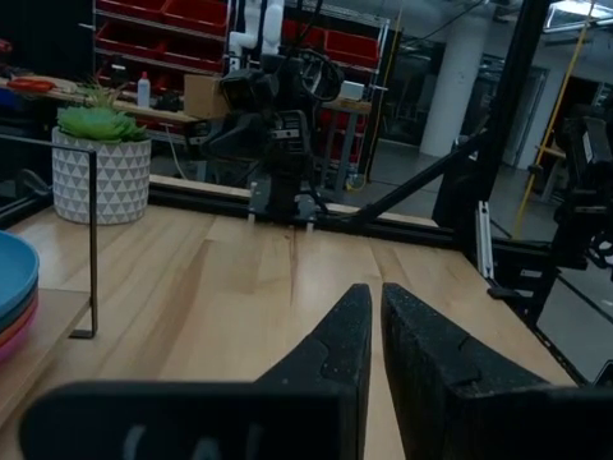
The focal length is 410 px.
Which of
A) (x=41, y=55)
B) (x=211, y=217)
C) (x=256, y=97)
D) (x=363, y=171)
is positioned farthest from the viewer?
(x=363, y=171)

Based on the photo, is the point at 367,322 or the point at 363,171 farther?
the point at 363,171

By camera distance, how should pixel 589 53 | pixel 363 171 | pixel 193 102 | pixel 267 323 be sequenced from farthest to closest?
pixel 589 53
pixel 363 171
pixel 193 102
pixel 267 323

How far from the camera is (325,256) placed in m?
0.68

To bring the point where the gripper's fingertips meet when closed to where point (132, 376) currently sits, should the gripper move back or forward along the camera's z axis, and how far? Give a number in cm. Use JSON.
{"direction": "forward", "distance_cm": 25.8}

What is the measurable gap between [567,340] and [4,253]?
2.58 m

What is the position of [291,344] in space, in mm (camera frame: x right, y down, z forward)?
(-15, 122, 442)

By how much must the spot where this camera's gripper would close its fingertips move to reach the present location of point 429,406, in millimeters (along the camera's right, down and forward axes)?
(0, 9, -41)

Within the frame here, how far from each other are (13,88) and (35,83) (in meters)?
0.12

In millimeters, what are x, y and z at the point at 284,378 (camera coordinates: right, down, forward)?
(-3, 22, 60)

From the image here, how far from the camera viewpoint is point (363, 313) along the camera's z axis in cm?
8.4

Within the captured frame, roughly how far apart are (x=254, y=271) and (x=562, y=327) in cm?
241.2

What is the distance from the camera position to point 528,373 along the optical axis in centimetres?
5.9

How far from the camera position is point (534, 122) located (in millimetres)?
4721

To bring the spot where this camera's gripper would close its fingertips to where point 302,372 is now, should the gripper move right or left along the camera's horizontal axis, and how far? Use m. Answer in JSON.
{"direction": "left", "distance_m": 0.021}

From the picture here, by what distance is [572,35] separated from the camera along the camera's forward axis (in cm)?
456.0

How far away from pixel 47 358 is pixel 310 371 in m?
0.33

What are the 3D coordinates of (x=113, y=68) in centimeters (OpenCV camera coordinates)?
(-154.0, -129.6, 346.1)

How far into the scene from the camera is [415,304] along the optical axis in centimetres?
8.9

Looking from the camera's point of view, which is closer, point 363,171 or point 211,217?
point 211,217

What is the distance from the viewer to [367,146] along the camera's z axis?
409.9 centimetres

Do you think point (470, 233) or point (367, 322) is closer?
point (367, 322)

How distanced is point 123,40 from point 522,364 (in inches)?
160.20

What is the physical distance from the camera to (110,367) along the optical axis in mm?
372

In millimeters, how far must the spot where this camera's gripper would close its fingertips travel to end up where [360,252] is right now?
612

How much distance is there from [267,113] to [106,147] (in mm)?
239

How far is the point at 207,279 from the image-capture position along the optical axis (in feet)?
1.79
